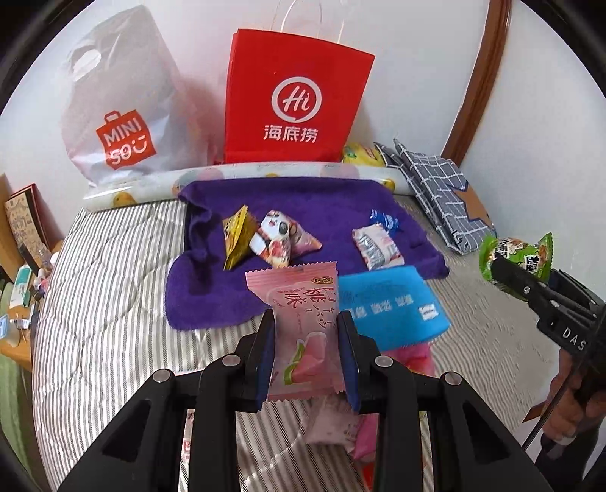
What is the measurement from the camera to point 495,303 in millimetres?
317

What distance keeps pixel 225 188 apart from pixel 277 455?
33.8 cm

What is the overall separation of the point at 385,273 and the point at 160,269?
25.5cm

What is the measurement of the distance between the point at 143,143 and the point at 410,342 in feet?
1.370

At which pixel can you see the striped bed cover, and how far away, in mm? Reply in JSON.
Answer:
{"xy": [114, 303], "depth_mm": 191}

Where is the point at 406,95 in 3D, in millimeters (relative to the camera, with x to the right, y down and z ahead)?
(262, -429, 464)

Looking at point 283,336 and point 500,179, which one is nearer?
point 283,336

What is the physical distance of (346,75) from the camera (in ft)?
0.969

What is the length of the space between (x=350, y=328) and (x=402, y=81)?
62.5cm

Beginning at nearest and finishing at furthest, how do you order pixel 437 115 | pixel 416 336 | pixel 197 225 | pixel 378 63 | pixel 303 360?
pixel 303 360, pixel 416 336, pixel 197 225, pixel 378 63, pixel 437 115

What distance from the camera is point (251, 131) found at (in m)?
0.343

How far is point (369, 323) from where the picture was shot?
18.1 cm

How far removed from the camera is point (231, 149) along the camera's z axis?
0.356 metres

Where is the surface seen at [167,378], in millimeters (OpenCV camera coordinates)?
(-47, 40, 59)

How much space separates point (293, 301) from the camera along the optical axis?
0.111 m

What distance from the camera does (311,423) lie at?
0.502 feet

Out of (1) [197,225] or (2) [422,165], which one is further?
(2) [422,165]

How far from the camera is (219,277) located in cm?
24.4
